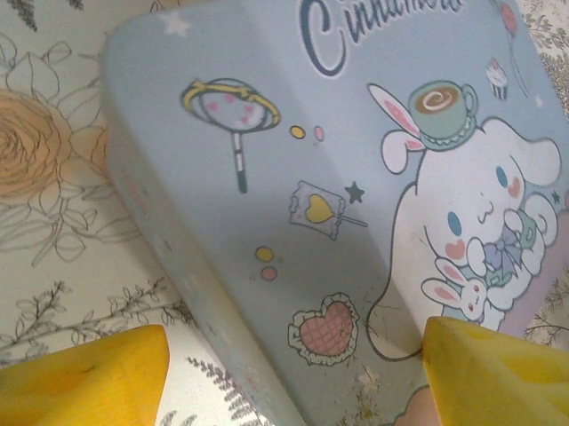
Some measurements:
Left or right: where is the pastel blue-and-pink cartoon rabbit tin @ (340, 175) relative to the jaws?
right

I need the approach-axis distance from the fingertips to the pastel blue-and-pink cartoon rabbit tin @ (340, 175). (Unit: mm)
14 millimeters

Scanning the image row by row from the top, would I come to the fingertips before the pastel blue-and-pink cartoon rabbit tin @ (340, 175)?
no

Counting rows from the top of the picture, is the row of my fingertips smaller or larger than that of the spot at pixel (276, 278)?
larger

